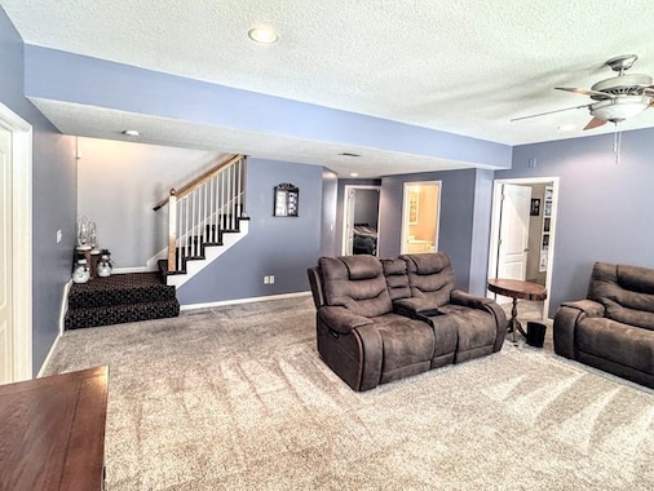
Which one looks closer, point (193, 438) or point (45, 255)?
point (193, 438)

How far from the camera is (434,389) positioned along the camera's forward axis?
2.96 metres

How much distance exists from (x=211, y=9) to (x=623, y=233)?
490 cm

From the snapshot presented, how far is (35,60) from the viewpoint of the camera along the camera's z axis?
2066 mm

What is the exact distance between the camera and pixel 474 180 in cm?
528

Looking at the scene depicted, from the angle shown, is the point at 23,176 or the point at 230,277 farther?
the point at 230,277

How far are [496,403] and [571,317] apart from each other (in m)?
1.48

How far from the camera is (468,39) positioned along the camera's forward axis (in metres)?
1.96

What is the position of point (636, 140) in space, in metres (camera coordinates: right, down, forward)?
(3.55, -1.24, 3.96)

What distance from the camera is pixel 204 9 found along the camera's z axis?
5.47ft

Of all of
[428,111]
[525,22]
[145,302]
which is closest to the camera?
[525,22]

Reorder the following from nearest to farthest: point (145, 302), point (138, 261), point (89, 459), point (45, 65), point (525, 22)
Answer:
point (89, 459) → point (525, 22) → point (45, 65) → point (145, 302) → point (138, 261)

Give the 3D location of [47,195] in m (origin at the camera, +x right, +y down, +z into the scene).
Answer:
(-2.47, -0.45, 2.79)

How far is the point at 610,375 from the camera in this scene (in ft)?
11.0

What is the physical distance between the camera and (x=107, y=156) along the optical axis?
16.8 ft

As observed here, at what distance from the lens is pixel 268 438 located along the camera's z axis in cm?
224

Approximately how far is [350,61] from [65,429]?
8.09 ft

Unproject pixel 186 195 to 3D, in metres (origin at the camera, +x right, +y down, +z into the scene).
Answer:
(-2.08, -0.75, 4.77)

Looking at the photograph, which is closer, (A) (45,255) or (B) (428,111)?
(A) (45,255)

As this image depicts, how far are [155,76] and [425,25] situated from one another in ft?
6.58

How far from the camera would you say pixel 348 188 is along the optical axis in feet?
25.5

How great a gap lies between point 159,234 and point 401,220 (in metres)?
4.52

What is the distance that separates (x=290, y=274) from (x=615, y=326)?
4069mm
